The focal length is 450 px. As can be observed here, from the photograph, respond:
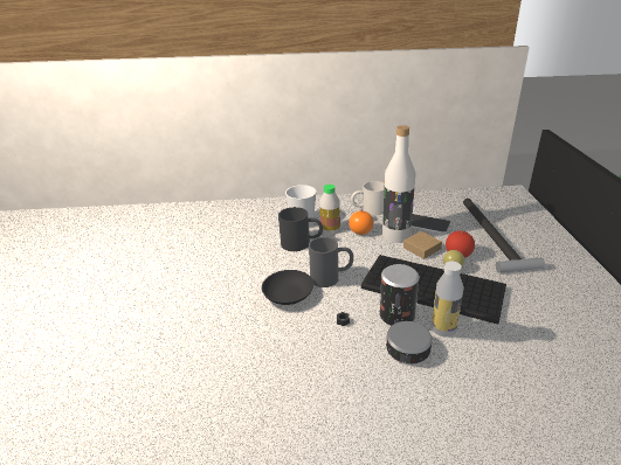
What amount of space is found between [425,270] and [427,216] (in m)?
0.268

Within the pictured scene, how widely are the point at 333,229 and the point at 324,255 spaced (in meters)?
0.239

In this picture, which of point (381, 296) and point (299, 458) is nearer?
point (299, 458)

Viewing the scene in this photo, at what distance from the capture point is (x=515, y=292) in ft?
3.212

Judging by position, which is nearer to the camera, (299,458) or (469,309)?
(299,458)

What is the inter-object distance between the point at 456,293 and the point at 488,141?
88.0cm

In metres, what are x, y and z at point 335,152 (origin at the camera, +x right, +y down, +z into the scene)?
(0.085, -0.272, 1.519)

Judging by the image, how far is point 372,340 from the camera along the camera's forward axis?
0.881 meters

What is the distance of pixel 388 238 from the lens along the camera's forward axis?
1.176 m

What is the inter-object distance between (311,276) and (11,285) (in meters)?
0.709

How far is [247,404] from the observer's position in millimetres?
772

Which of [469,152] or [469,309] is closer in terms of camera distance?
[469,309]

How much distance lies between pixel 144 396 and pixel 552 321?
0.797 metres

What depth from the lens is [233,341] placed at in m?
0.900

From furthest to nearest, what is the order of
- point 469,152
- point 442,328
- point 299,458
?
point 469,152 → point 442,328 → point 299,458

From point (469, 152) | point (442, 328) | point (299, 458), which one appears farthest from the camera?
point (469, 152)

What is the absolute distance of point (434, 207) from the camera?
4.351 ft

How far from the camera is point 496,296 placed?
0.947 m

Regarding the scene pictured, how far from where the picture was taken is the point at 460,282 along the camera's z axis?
0.822 m

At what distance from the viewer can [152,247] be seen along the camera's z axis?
3.974 ft

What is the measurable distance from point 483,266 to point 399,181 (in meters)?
0.290

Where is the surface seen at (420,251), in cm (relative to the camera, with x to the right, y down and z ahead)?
(27.4, 4.8, 110.3)

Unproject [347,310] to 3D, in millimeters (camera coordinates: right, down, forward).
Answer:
(81, 167, 960)
